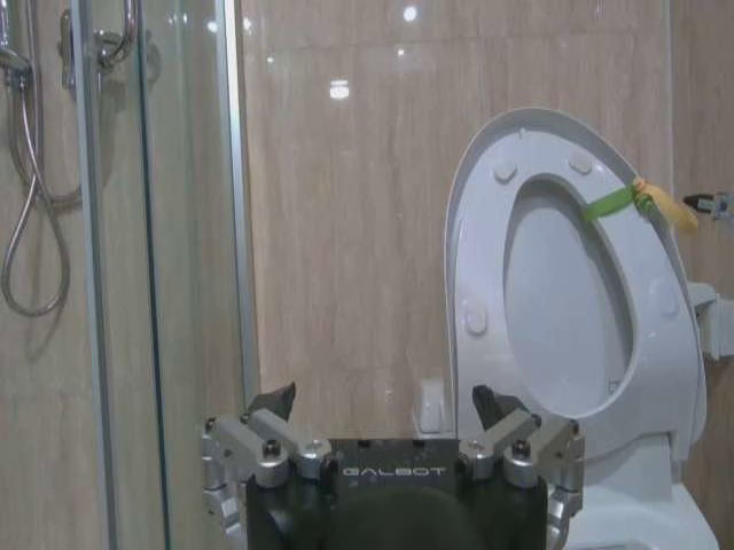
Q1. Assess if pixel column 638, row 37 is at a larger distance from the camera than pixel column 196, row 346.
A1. Yes

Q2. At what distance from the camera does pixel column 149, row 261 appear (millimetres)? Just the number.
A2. 479

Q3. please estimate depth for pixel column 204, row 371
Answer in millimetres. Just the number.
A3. 669

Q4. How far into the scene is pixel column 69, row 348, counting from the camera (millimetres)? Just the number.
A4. 856

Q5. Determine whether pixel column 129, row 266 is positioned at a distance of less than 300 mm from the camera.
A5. No

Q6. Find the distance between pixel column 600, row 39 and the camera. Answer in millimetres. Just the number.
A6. 918

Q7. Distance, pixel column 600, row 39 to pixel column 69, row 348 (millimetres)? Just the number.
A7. 1399

